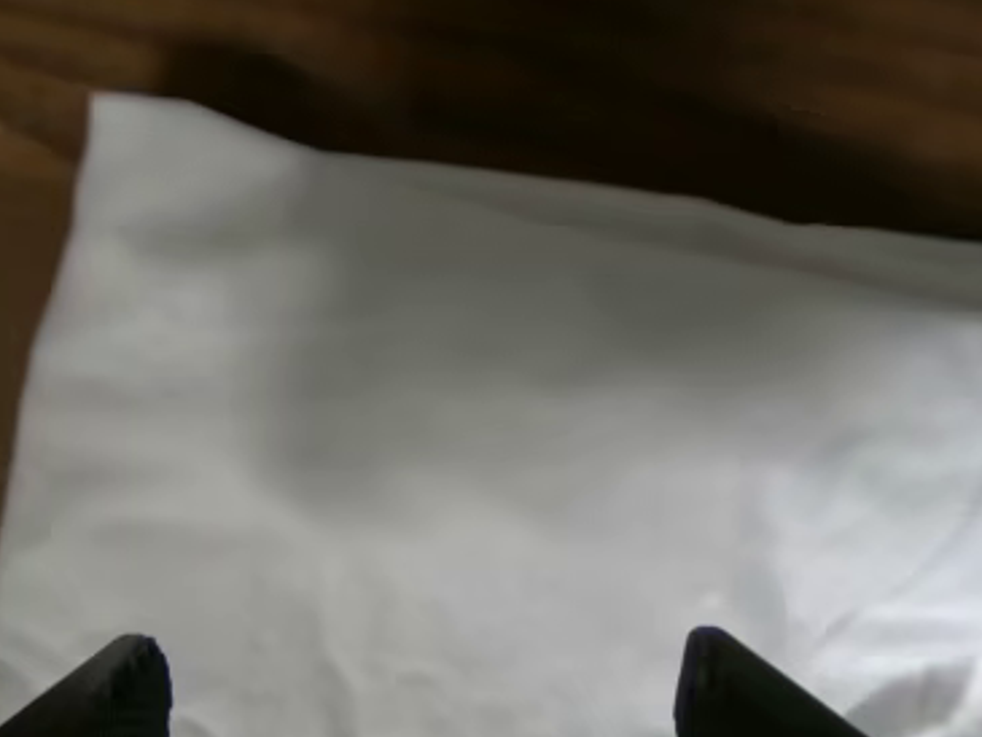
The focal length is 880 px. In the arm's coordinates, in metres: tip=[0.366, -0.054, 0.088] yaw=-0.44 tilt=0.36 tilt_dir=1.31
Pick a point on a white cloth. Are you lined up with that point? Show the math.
White cloth: at (469, 423)
Where the gripper would land: (420, 524)
Offset right in the image ≈ 0.008 m
Offset up in the image ≈ 0.019 m
Image right, in the arm's axes = (cos(yaw), sin(yaw)) = (cos(-0.44), sin(-0.44)) = (0.905, -0.426)
Image up, in the arm's axes = (-sin(yaw), cos(yaw)) = (0.426, 0.905)
Move = offset right · image right + offset up · image up = 0.008 · (0.905, -0.426) + 0.019 · (0.426, 0.905) = (0.015, 0.014) m
Goal = tip + move = (0.366, -0.054) + (0.015, 0.014) = (0.381, -0.040) m
Length of the move = √(0.015² + 0.014²) = 0.021 m
Lined up (within 0.02 m)? 0.021 ≥ 0.02, so no
